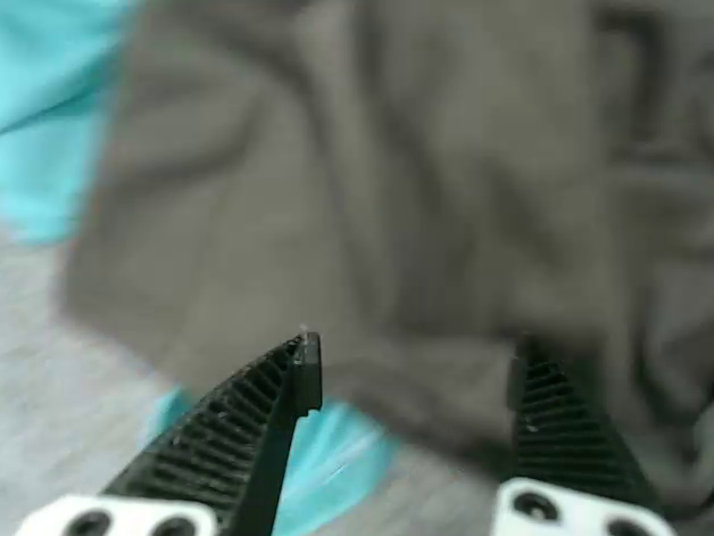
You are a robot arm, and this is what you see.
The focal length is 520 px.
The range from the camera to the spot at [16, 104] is 16.8 centimetres.
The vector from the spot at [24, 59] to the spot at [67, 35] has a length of 1.7 centimetres.
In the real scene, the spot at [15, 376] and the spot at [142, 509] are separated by 15.2 centimetres, point to point.
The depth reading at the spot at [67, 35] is 16.5 centimetres.
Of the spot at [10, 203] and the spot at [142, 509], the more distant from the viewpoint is the spot at [10, 203].
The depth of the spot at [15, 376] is 18.9 centimetres.
